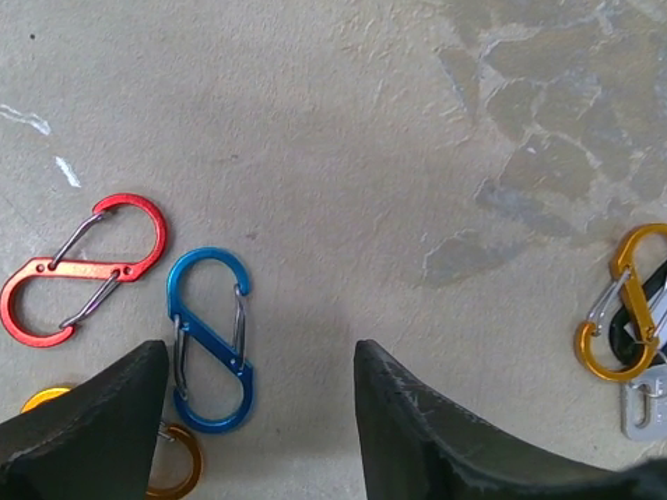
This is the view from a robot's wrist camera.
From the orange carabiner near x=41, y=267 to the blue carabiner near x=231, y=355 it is 56 mm.
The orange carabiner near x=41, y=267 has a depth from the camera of 145 mm.
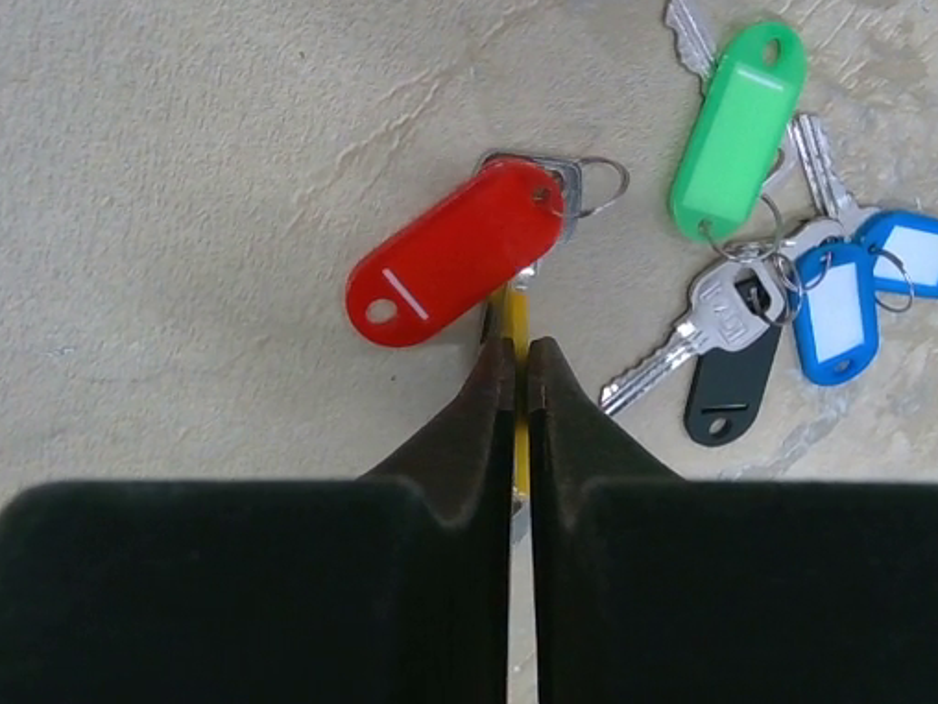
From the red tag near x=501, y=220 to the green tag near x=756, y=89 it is 61 mm.
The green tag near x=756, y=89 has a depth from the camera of 152 mm.
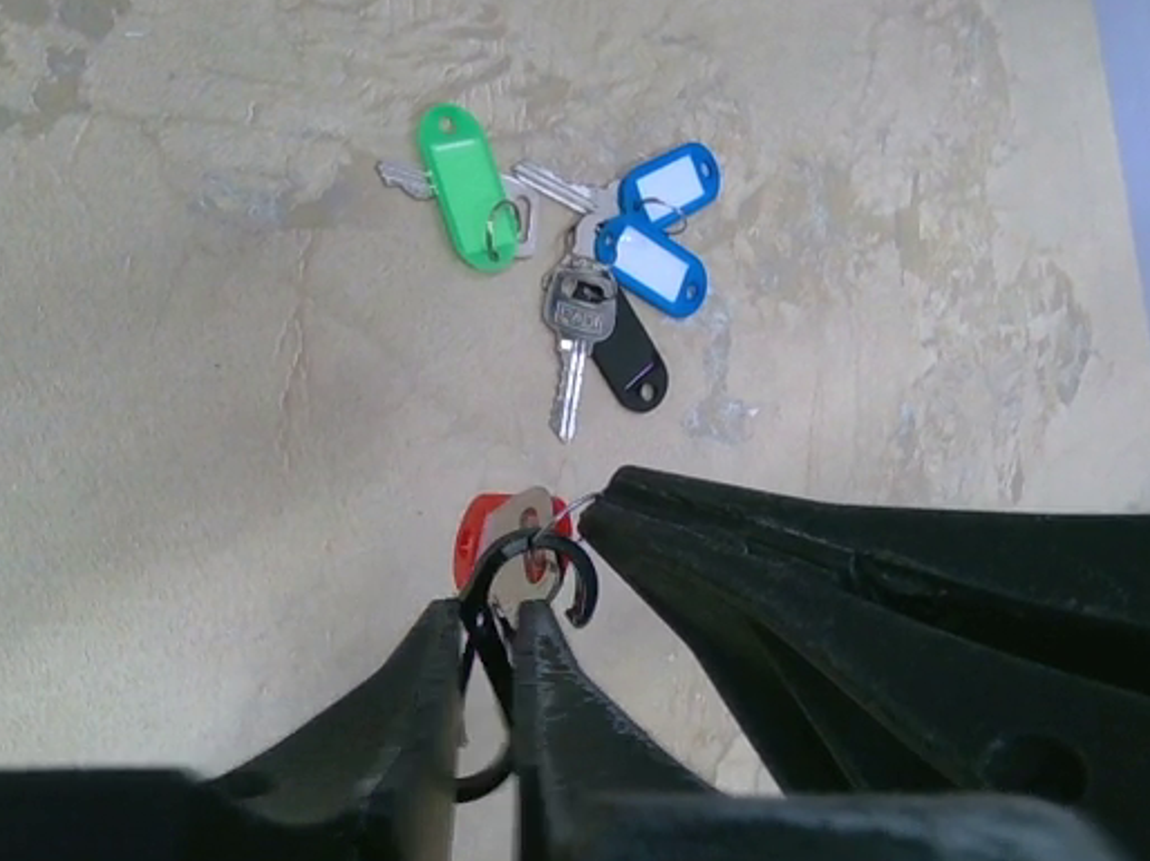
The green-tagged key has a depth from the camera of 252 mm.
